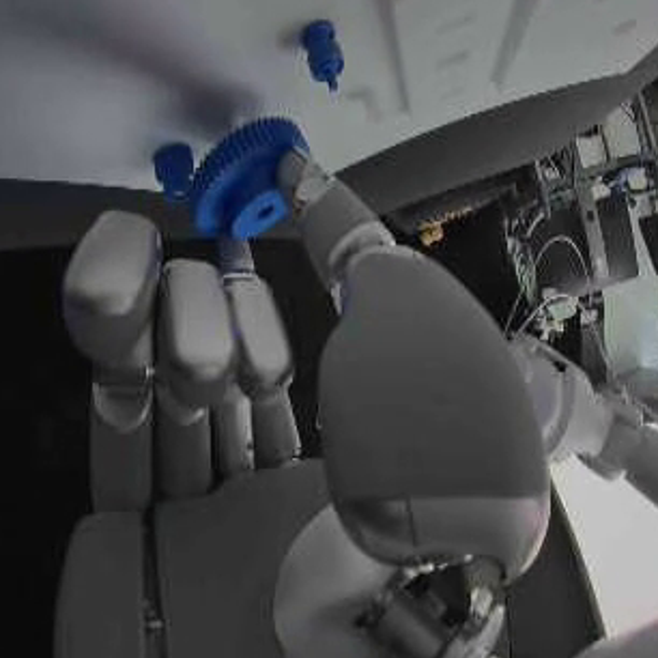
Camera-to-pixel (527, 76) range? (Unit: inches) A rough figure will do. Format: JSON
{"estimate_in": 6}

What distance separates pixel (540, 211) from the camera? (Unit: inches) A rough figure will do. Format: JSON
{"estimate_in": 36}

Checking: how far is pixel (248, 108) from pixel (540, 211)? (Unit: inches) A rough figure will do. Format: JSON
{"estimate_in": 48}

Give the depth of pixel (368, 162) relative to the camera. (Unit: inches) A rough figure will do. Format: JSON
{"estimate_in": 11}

